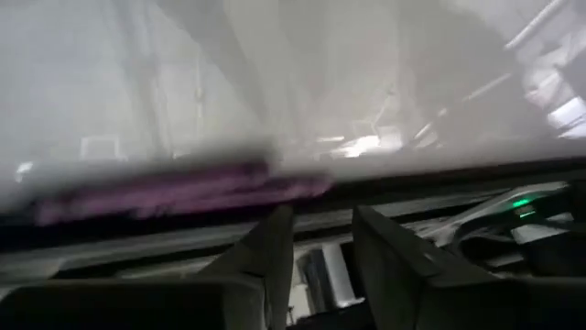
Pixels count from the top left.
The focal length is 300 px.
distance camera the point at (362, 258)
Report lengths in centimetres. I'd say 9.4 centimetres.
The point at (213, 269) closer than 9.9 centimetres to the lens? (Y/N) Y
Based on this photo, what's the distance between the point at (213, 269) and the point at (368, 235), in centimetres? My estimate is 4.6 centimetres.
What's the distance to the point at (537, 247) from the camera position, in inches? The depth is 9.0 inches.
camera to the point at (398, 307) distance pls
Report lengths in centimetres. Approximately 6.9 centimetres.
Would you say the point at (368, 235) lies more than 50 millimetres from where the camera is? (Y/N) Y
